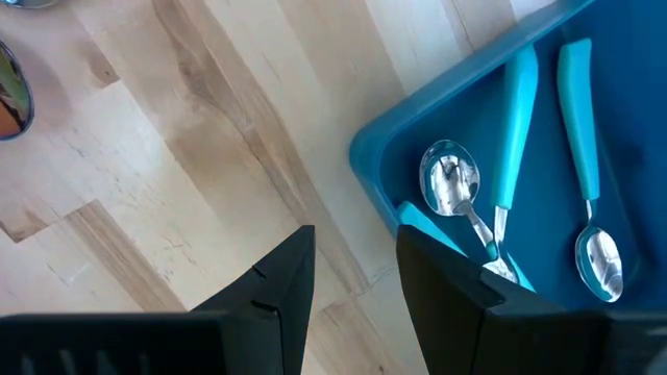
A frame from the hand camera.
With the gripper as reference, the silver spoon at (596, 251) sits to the right.
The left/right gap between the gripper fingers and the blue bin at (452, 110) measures 64 mm right.
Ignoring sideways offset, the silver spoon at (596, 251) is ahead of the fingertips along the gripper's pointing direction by 123 mm.
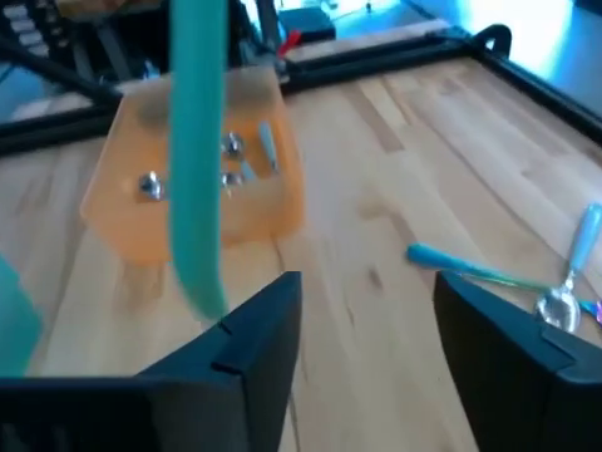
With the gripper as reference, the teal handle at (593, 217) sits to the right.
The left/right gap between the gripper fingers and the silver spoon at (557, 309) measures 141 mm right.
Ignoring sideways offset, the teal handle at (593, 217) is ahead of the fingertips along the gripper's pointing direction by 224 mm.
